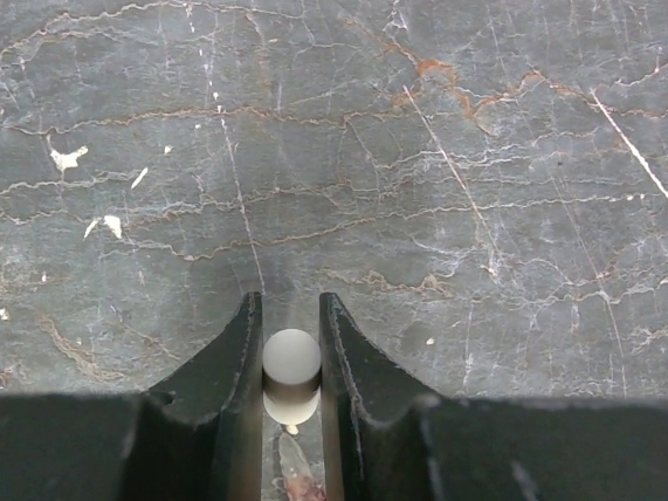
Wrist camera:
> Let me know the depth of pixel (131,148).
0.160 m.
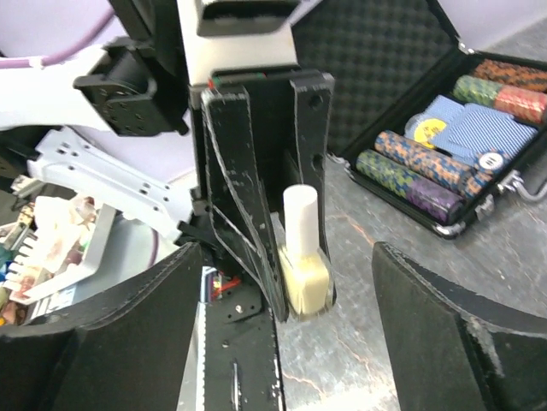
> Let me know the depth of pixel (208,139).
0.193 m.
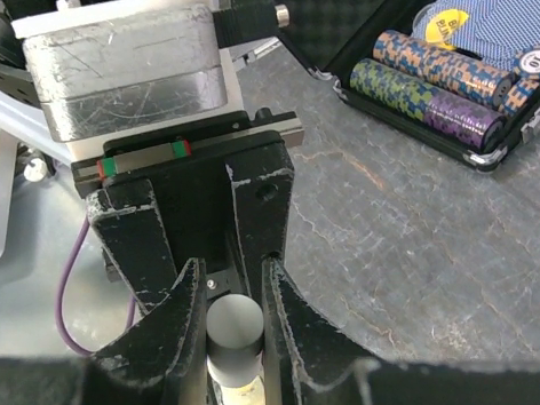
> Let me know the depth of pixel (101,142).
0.158 m.
